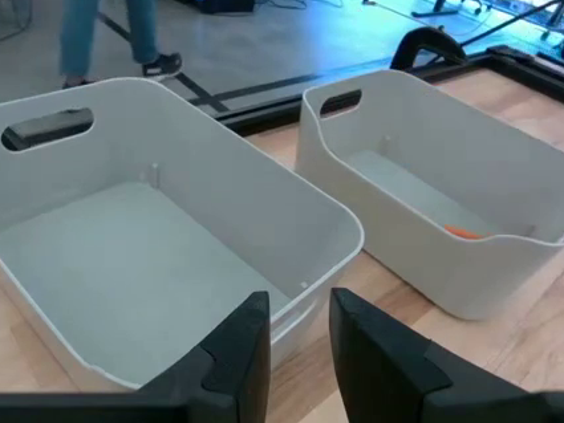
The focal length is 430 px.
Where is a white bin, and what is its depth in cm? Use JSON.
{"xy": [426, 165], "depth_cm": 38.2}
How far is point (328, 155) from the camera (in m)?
0.296
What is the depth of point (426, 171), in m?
0.384
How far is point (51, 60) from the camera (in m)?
2.208
